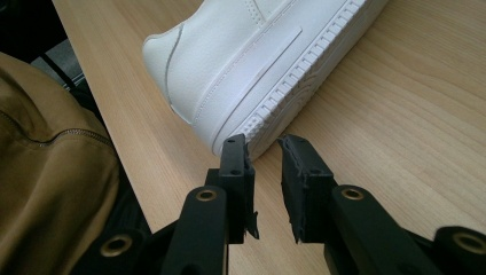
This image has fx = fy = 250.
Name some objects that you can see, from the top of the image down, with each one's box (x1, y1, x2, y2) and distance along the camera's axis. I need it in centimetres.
white leather sneaker: [143, 0, 387, 159]; 13.0 cm
brown jacket: [0, 53, 118, 274]; 25.4 cm

